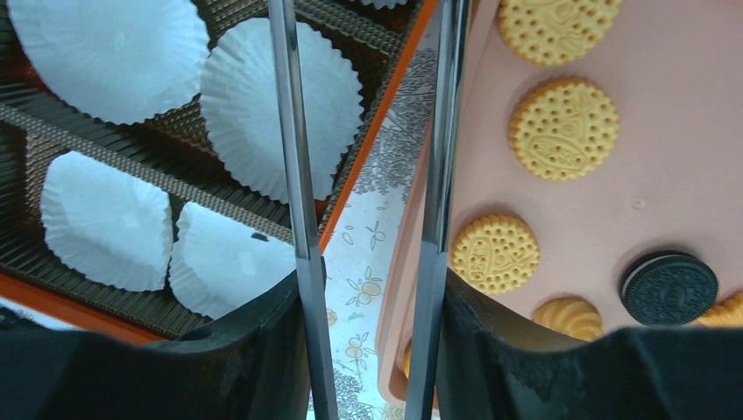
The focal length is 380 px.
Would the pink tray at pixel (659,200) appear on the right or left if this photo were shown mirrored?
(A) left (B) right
(A)
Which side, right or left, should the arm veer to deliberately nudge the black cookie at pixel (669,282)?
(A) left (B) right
(B)
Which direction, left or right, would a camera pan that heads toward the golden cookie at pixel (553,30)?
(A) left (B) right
(B)
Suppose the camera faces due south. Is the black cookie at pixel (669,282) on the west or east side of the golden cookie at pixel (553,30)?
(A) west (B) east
(A)
